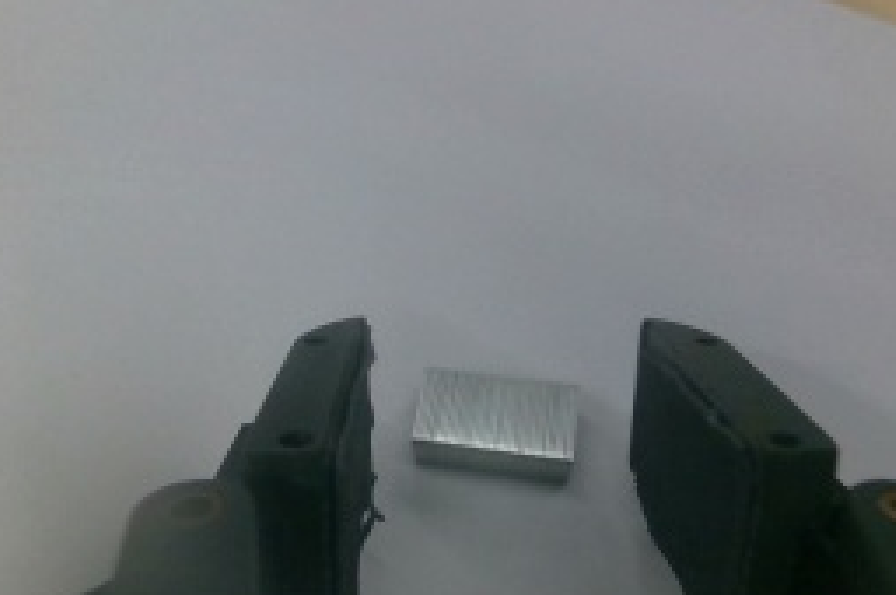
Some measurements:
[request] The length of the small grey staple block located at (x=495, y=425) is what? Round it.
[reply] The object referred to as the small grey staple block located at (x=495, y=425) is roughly 2 cm long.
